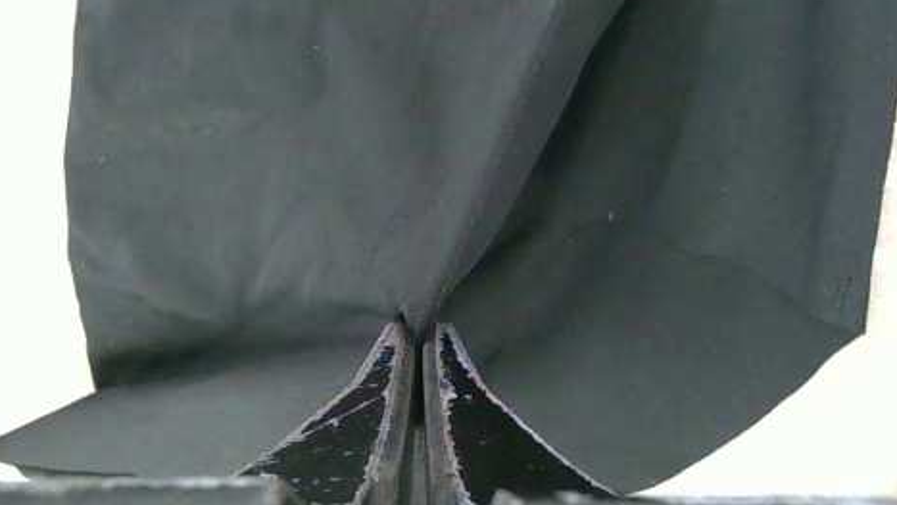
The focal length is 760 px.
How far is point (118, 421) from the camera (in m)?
0.20
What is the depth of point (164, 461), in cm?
19.8
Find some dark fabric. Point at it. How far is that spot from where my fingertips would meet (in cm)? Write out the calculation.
Where the fingertips would meet: at (420, 339), depth ≈ 14.9 cm
Dark fabric: at (339, 133), depth ≈ 15.4 cm
Ahead = object depth − fingertip depth = 15.4 − 14.9 = 0.5 cm
Right of the fingertips ≈ -1.7 cm
Down from the fingertips ≈ -4.1 cm
Straight-line distance = √(ahead² + right² + down²) = √(0.5² + (-1.7)² + (-4.1)²) = 4.5 cm
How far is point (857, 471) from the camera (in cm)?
16.3
